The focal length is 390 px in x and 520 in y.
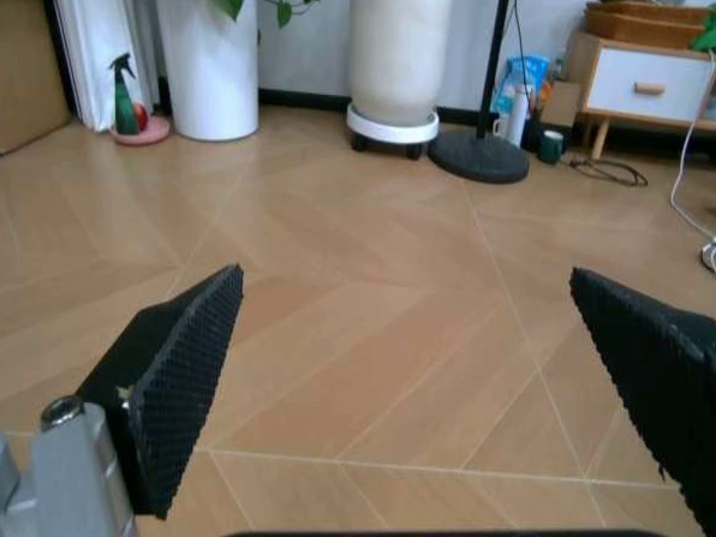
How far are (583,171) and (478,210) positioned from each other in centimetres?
66.7

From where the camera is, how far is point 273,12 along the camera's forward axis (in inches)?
73.22

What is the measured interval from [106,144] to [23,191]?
1.130 feet

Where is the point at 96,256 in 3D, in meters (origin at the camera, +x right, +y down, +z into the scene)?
(-0.642, -0.022, 0.963)

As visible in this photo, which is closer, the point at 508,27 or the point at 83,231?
the point at 83,231

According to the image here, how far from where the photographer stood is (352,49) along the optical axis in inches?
59.73

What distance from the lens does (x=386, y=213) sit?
48.57 inches

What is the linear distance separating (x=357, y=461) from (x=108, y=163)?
123.1 cm

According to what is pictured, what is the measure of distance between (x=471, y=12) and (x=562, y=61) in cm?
46.4

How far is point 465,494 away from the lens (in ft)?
1.938

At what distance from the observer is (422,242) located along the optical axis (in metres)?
1.117

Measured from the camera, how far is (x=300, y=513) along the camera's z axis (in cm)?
55.7

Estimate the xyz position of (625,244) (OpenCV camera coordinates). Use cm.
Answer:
(83.6, -5.6, 118.7)

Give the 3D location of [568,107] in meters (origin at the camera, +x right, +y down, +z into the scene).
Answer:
(0.915, -0.522, 1.657)

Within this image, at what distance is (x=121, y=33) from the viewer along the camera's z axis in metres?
1.488

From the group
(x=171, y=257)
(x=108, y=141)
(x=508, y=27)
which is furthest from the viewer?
(x=508, y=27)

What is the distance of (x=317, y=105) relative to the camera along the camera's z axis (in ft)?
6.545

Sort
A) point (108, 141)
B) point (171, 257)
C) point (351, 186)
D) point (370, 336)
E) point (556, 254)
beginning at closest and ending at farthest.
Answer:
point (370, 336)
point (171, 257)
point (556, 254)
point (351, 186)
point (108, 141)

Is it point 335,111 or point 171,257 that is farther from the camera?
point 335,111

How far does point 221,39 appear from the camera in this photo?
4.728 feet

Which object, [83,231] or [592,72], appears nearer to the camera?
[83,231]

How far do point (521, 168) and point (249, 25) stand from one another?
114.0 cm

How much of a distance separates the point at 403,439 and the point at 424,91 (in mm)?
1118
